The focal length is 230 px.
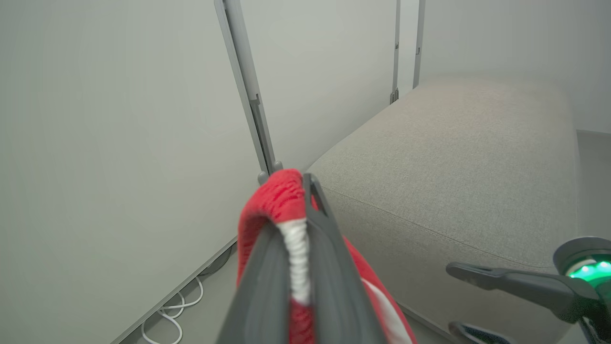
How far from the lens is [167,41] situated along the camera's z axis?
1.687 ft

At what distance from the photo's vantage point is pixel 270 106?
793 mm

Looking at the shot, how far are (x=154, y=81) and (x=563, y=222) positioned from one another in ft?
2.694

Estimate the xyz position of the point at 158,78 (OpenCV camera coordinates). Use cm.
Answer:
(-33.3, -19.5, 51.8)

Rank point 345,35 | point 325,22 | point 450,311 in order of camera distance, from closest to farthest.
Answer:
point 450,311, point 325,22, point 345,35

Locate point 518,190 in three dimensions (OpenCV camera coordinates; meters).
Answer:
(0.386, 0.047, 0.408)

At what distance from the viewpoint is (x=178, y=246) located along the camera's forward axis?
2.143 feet

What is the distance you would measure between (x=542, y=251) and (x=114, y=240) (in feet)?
2.686

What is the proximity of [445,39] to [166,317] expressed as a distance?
5.634 feet

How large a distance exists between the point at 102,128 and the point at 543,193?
852 millimetres

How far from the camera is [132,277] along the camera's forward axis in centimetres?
57.4

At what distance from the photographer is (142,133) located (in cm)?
52.0

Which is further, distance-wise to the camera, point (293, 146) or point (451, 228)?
point (293, 146)

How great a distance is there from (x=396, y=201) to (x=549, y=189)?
0.893 feet

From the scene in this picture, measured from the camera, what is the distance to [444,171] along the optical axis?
1.570 feet

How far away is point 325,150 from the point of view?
1.115m

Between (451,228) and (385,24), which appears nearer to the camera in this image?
(451,228)

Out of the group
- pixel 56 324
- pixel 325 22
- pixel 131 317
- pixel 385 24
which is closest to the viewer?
pixel 56 324

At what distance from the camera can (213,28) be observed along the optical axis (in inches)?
23.05

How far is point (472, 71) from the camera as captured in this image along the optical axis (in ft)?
3.933

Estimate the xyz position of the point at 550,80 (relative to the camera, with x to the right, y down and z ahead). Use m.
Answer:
(1.081, -0.373, 0.965)

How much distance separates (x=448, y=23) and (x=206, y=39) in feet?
4.049

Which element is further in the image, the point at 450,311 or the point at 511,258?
the point at 450,311
